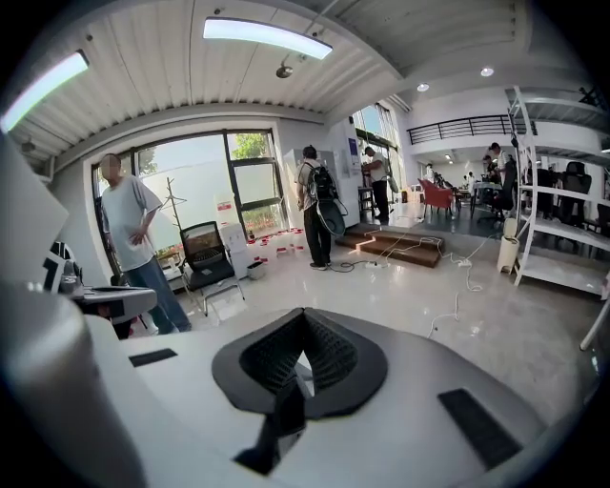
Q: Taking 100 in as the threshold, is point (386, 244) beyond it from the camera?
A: no
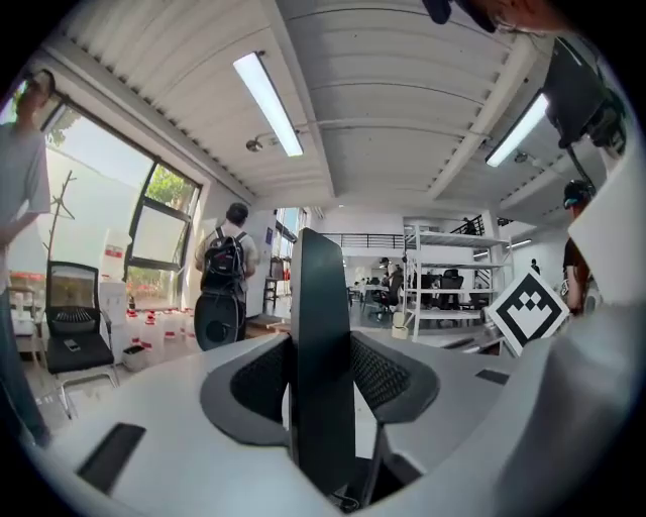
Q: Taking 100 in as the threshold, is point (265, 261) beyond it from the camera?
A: yes
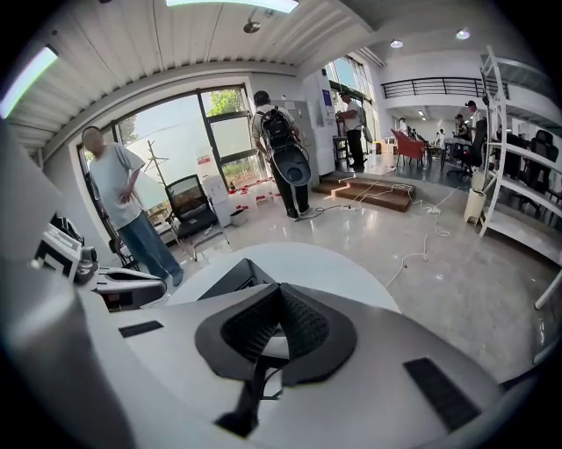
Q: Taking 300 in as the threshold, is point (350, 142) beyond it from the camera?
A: no
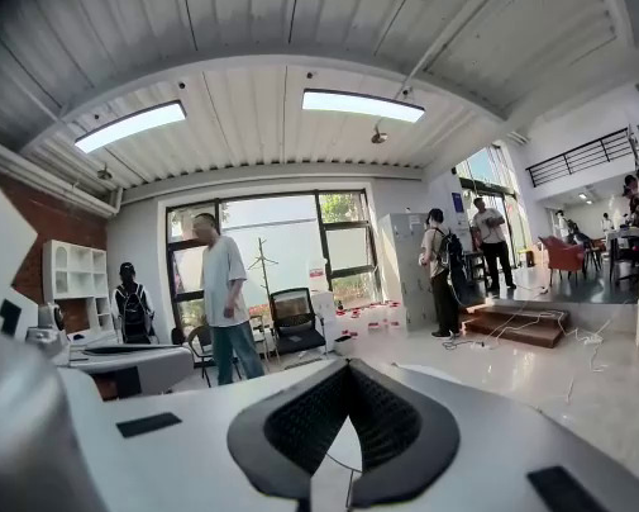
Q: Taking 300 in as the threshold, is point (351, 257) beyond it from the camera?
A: no
